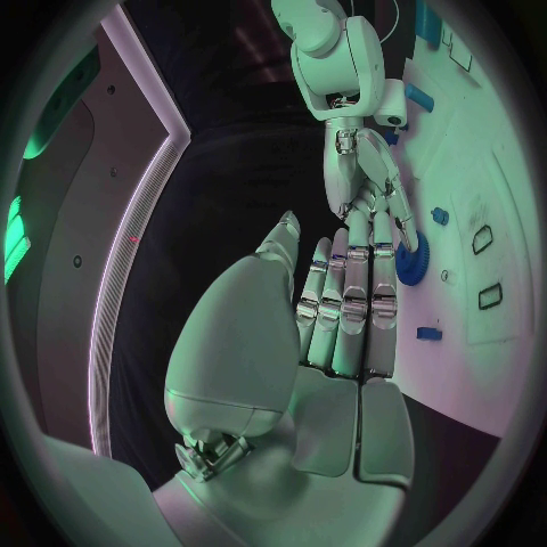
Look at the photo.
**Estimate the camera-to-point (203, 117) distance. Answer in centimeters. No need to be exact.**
Estimated at 111 cm.

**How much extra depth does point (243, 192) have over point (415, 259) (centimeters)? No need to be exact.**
Approximately 62 cm.

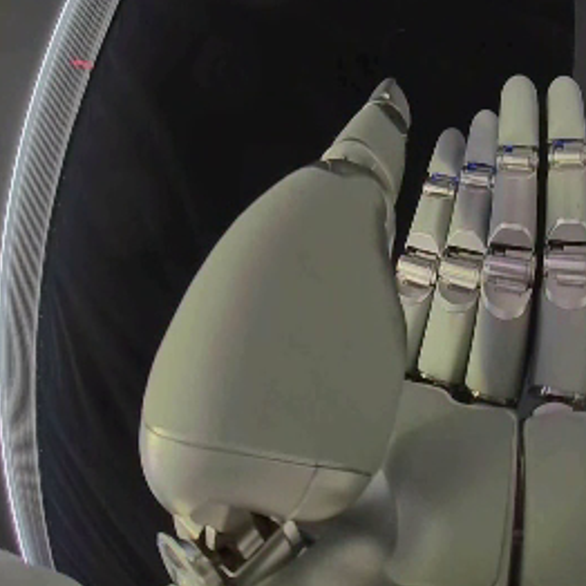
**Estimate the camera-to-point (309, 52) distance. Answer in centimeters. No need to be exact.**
Estimated at 56 cm.

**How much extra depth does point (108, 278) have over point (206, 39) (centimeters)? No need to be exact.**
Approximately 14 cm.

